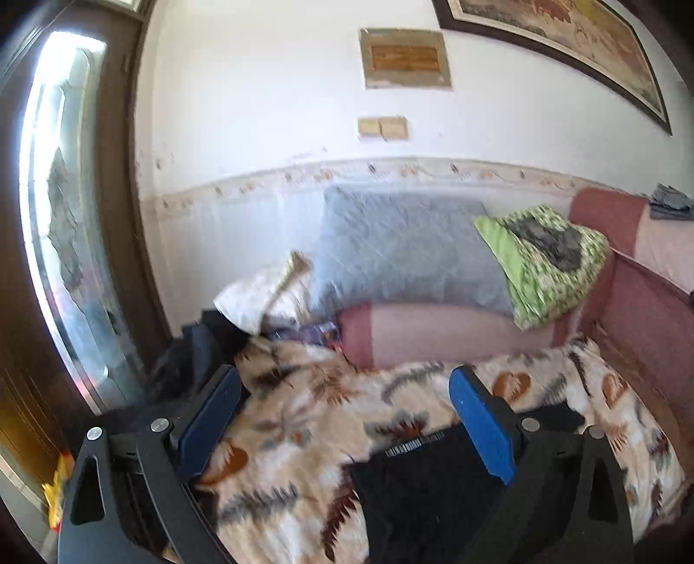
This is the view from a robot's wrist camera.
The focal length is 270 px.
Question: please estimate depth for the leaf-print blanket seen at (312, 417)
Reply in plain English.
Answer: The depth of the leaf-print blanket seen at (312, 417) is 55.6 cm.

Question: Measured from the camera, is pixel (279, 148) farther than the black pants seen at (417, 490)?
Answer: Yes

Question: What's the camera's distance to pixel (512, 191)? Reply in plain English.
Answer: The scene depth at pixel (512, 191) is 83.6 cm.

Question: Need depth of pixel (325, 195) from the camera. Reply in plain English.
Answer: From the viewpoint of this photo, pixel (325, 195) is 86.1 cm away.

